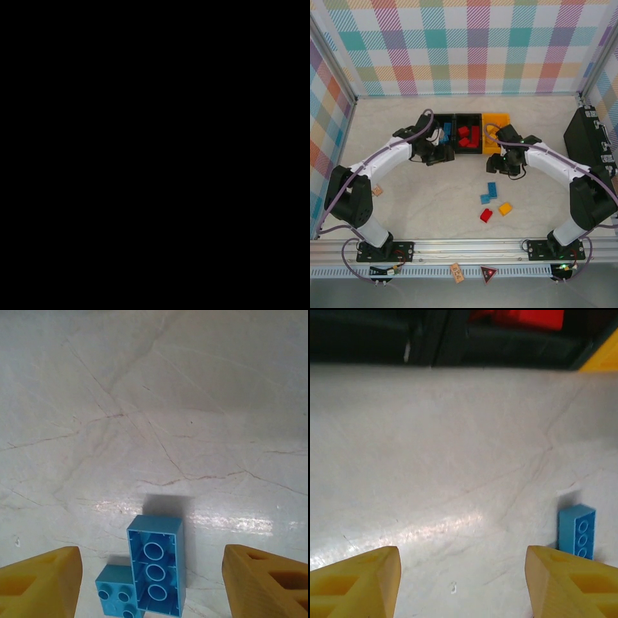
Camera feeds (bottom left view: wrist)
Prompt: Distance from the end of the fingers to the long blue brick located at (156, 573), please. (in m) Answer in a sentence.
Response: The gap between the jaw tips and the long blue brick located at (156, 573) is about 0.079 m.

Prompt: Distance from the end of the fingers to the small blue brick located at (116, 589), please. (in m) Answer in a sentence.
Response: The gap between the jaw tips and the small blue brick located at (116, 589) is about 0.105 m.

